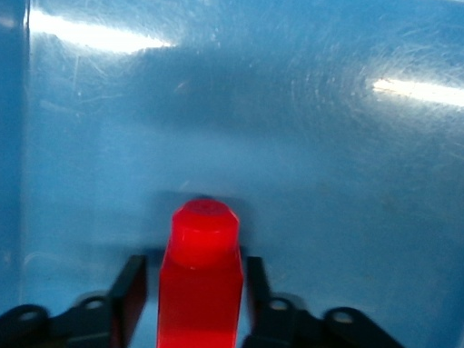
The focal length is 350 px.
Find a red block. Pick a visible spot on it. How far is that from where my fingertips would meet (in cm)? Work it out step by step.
Where the fingertips would meet: at (195, 289), depth ~ 16.4 cm
Red block: at (201, 283), depth ~ 13.1 cm
Ahead = object depth - fingertip depth = 13.1 - 16.4 = -3.3 cm
Right of the fingertips ~ 0.4 cm
Down from the fingertips ~ -1.5 cm
Total distance = sqrt(ahead**2 + right**2 + down**2) = sqrt((-3.3)**2 + 0.4**2 + (-1.5)**2) = 3.6 cm
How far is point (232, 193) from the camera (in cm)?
15.3
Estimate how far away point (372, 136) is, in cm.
14.8
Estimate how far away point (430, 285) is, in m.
0.17
